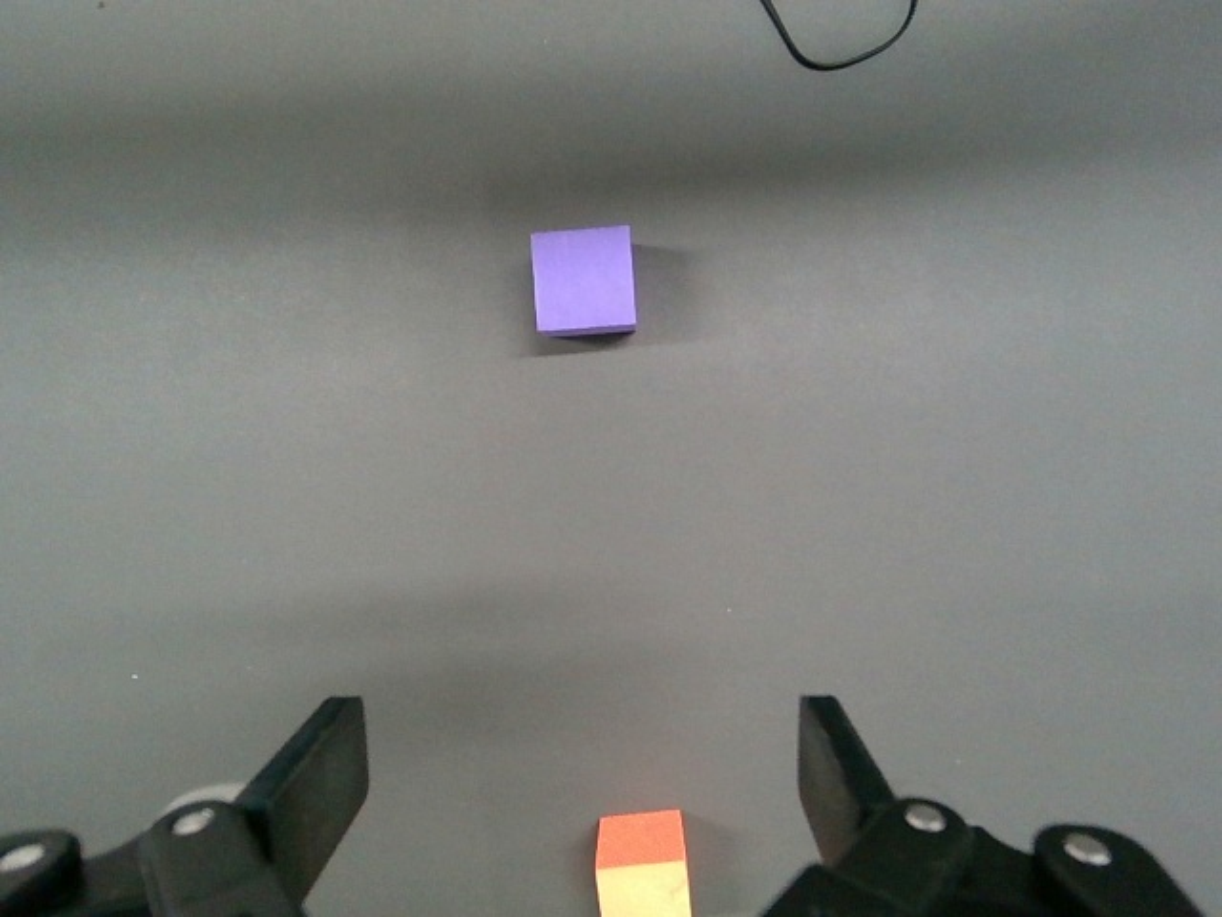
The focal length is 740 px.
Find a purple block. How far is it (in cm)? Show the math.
Pixel: (583, 266)
Edge pixels: (579, 230), (587, 333)
Apparent size = √((587 - 579)² + (333 - 230)²) = 103 px
Physical size ≈ 6.2 cm
Depth = focal length · physical size / apparent size = 740 · 6.2 / 103 = 44.5 cm
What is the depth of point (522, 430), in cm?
51.8
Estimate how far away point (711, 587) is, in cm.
52.4
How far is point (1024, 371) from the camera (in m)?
0.502
